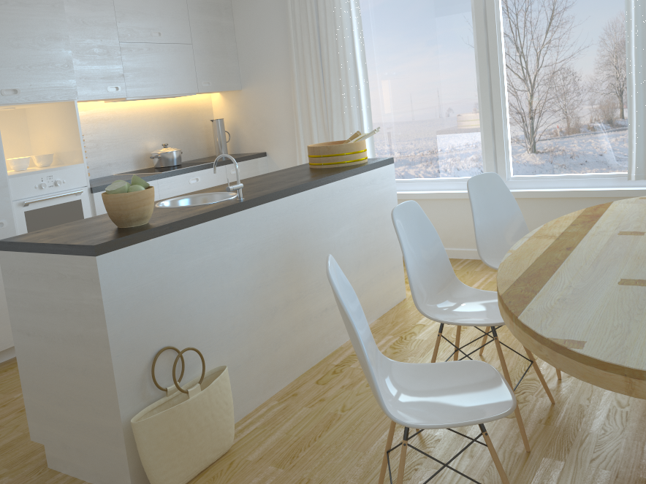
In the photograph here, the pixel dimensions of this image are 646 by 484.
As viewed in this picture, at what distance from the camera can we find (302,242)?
10.9ft

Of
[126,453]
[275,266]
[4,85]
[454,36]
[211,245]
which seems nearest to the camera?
[126,453]

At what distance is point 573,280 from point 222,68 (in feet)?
14.4

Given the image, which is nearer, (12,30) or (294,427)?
(294,427)

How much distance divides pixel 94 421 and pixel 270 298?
975 mm

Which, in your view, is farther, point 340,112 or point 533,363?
point 340,112

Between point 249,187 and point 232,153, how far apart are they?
9.63 ft

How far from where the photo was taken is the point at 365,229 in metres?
3.89

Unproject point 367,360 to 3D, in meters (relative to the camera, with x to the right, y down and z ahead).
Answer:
(0.12, 0.31, 1.75)

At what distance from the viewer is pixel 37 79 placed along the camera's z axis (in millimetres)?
3956

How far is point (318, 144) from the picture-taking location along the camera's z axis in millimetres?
4237

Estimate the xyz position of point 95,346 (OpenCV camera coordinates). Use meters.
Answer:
(-0.82, 0.38, 2.35)

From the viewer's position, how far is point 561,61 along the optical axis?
15.0 ft

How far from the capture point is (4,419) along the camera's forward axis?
10.4 feet

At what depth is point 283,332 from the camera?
3.20 m

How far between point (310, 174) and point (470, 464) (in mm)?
1861

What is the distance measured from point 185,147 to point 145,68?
108 centimetres

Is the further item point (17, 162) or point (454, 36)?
point (454, 36)

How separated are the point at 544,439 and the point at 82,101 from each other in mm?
3724

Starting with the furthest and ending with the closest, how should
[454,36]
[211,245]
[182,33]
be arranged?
[182,33], [454,36], [211,245]

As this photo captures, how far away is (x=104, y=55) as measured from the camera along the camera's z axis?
462cm

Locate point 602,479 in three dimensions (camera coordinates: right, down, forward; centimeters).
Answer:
(94, 79, 228)

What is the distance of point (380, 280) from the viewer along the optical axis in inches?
160
